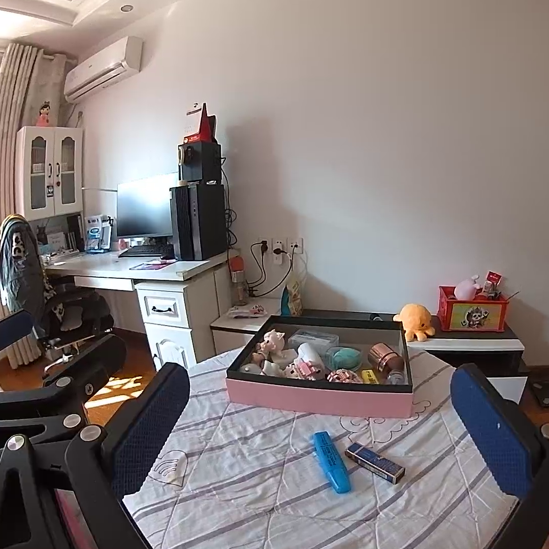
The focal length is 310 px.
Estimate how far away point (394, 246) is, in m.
1.559
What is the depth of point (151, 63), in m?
1.579
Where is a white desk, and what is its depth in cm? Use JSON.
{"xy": [104, 266], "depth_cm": 146.1}
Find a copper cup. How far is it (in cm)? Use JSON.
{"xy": [385, 355], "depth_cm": 51.6}
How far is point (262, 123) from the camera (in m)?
1.547
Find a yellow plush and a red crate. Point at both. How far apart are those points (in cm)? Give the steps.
Yellow plush: at (415, 321), depth ≈ 132.4 cm
Red crate: at (473, 313), depth ≈ 133.9 cm
Gap in the image plane ≈ 30.3 cm
Depth gap = 133.9 − 132.4 = 1.5 cm
Straight-line distance = √(gap in the image plane² + depth gap²) = √(30.3² + 1.5²) = 30.3 cm
